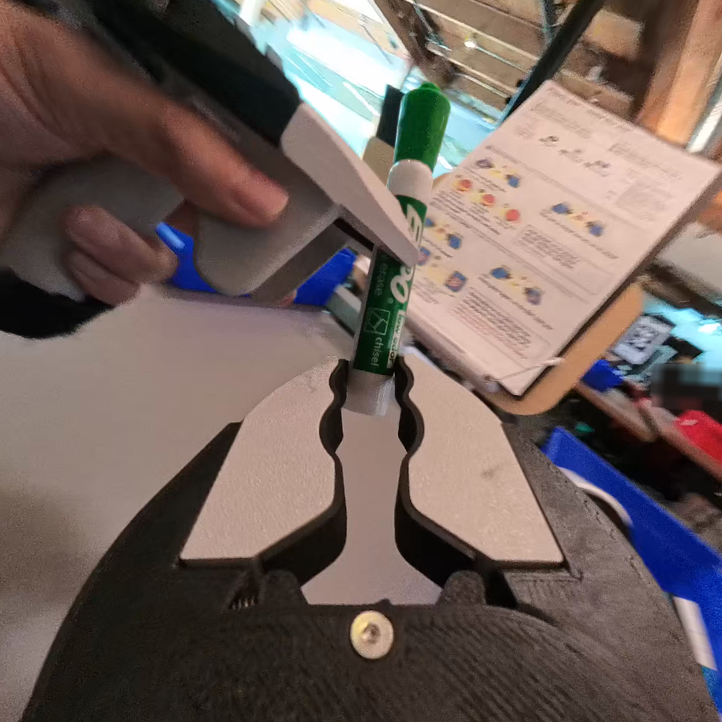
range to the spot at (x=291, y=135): 0.104 m.
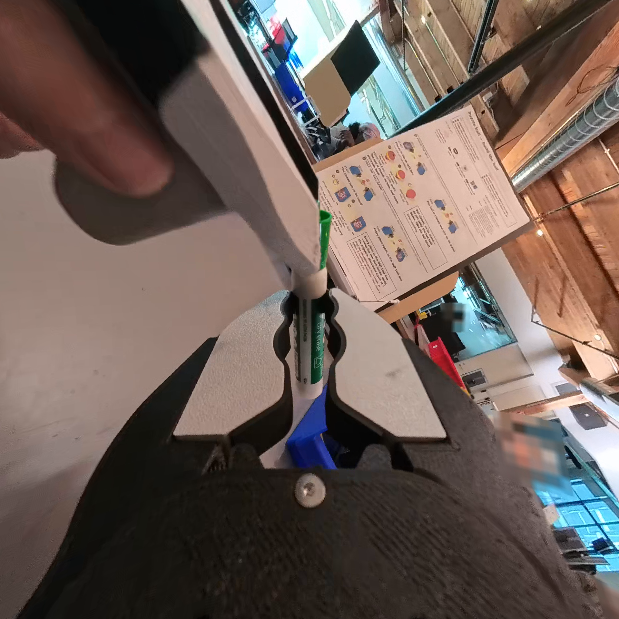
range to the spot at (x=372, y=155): 0.509 m.
